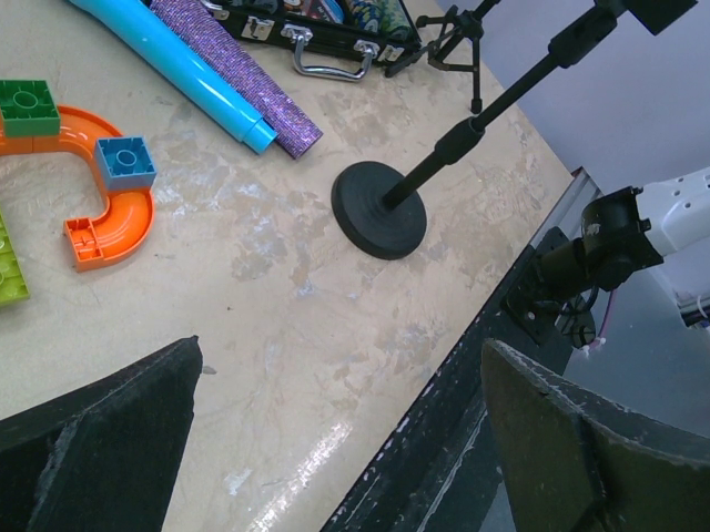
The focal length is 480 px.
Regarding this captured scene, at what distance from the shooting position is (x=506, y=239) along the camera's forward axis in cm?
60.9

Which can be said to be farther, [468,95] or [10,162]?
[468,95]

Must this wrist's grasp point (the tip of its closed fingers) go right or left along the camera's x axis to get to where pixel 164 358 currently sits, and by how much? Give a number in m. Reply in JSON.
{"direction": "left", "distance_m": 0.044}

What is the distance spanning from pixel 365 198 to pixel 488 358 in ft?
1.179

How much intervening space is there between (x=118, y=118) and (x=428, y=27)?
0.517 meters

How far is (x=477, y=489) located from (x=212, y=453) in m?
0.237

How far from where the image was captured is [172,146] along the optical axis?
40.4 cm

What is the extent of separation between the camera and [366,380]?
0.412 metres

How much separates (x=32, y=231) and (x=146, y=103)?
0.150 m

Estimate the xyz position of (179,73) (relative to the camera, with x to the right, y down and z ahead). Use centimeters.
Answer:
(-15.0, -16.4, 41.0)

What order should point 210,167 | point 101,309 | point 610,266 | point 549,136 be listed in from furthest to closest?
point 549,136 → point 610,266 → point 210,167 → point 101,309

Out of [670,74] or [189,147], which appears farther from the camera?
[670,74]

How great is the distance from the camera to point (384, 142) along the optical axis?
557 millimetres

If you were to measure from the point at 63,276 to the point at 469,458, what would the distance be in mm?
359

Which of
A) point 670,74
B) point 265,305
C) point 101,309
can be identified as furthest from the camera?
point 670,74

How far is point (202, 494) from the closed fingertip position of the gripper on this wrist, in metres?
0.226

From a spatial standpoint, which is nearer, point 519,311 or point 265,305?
point 265,305

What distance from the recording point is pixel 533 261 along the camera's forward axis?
0.599 m

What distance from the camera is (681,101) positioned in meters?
0.669

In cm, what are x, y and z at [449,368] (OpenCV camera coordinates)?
(9.3, 10.0, 46.4)

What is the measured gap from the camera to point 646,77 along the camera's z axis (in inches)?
26.83

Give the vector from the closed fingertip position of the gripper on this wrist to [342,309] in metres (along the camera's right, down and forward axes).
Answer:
(-0.007, 0.014, 0.282)

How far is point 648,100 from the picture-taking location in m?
0.695

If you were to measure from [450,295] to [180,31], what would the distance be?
362mm

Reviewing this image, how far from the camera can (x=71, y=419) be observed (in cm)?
8.4

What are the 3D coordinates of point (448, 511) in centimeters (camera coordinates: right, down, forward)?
(7.9, 20.6, 39.4)

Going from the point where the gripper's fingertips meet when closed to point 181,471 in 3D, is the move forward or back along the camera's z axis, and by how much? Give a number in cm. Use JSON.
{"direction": "forward", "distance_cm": 16.2}
